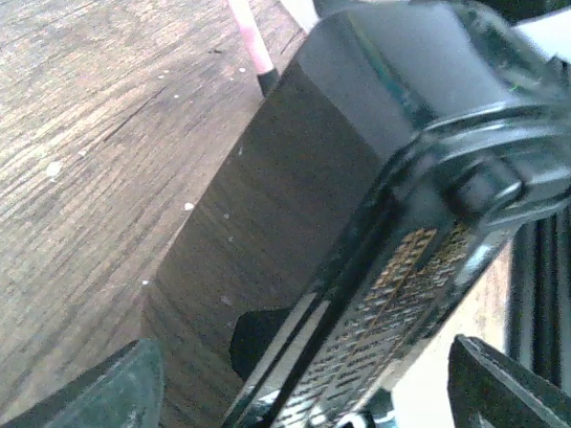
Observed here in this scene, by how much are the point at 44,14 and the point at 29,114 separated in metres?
0.12

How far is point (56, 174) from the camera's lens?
0.26 m

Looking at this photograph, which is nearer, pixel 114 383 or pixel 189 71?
pixel 114 383

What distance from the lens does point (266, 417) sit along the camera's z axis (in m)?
0.11

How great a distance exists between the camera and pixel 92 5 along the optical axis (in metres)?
0.36

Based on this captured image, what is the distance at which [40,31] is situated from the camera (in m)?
0.33

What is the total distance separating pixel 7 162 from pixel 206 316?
222 mm

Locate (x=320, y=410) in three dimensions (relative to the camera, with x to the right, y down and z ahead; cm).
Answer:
(1.0, 5.6, 11.5)

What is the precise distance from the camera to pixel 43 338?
20.3cm

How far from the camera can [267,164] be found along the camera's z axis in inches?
2.66

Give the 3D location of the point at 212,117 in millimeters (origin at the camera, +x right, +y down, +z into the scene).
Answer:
(-56, -74, 319)

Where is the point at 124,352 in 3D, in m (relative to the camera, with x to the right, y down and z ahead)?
(-0.033, 0.028, 0.085)

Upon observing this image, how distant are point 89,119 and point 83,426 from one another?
0.27 metres

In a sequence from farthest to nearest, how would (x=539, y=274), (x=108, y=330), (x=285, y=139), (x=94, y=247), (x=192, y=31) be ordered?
(x=192, y=31), (x=539, y=274), (x=94, y=247), (x=108, y=330), (x=285, y=139)

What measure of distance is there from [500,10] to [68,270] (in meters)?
0.25

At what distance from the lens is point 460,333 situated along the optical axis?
0.858 feet

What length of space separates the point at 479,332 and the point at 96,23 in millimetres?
385

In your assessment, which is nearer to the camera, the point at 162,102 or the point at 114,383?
the point at 114,383

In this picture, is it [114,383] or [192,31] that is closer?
[114,383]

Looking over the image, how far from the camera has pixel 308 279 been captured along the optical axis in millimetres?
64

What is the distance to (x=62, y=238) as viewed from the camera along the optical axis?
0.771ft

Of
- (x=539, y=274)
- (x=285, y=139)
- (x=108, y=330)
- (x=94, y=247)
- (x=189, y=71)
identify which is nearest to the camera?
(x=285, y=139)

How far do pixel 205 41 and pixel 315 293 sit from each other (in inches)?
14.15
